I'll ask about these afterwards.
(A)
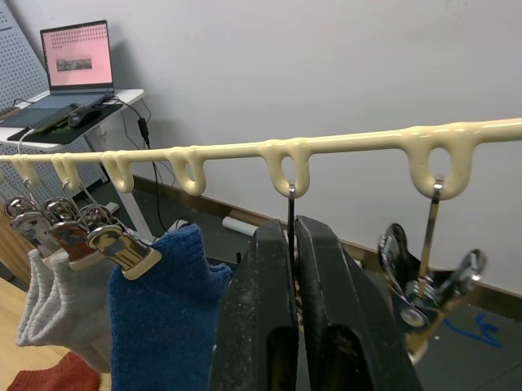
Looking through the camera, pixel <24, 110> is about 109.3 cm away.
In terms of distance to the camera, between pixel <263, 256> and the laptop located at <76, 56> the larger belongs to the laptop located at <76, 56>.
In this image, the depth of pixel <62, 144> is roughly 84.8 cm.
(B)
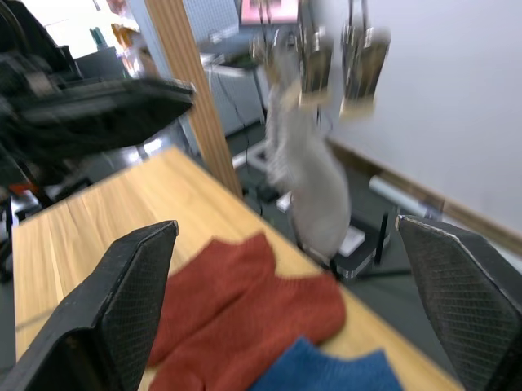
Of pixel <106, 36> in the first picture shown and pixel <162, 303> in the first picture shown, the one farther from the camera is pixel <106, 36> in the first picture shown.
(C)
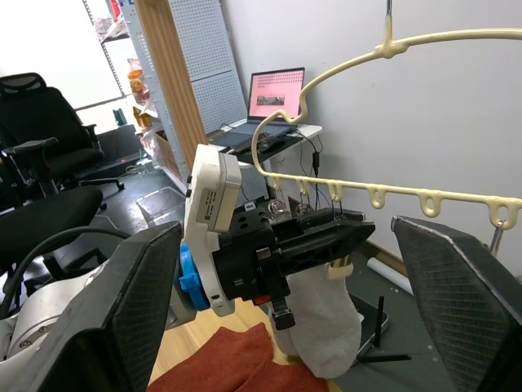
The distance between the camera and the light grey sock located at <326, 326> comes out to 32.9 cm.
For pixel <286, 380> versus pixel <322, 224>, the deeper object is pixel <286, 380>.
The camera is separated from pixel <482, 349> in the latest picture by 6.4 cm.
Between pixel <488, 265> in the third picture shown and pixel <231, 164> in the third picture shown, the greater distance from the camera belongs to pixel <231, 164> in the third picture shown.
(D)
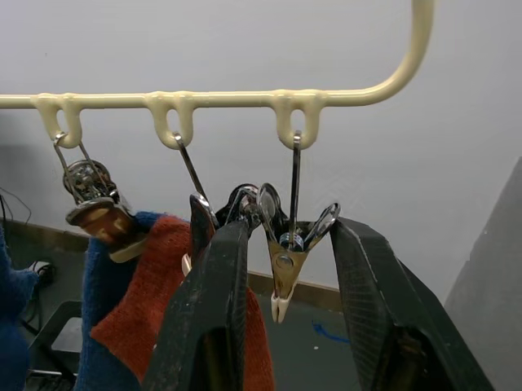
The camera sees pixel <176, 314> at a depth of 6.4 cm.
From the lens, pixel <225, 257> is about 7.5 cm away.
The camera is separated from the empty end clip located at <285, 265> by 11.5 cm.
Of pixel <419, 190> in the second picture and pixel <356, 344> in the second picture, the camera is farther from pixel <419, 190> in the second picture.
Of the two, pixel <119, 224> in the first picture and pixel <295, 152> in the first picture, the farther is pixel <119, 224> in the first picture.
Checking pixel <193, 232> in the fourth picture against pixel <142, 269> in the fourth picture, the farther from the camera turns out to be pixel <142, 269> in the fourth picture.
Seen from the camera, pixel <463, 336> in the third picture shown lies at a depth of 7.0 cm.
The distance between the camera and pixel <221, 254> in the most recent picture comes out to 7.7 cm.
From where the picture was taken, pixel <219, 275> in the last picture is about 7.0 cm away.
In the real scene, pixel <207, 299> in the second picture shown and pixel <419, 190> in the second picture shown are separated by 108.5 cm, point to point.
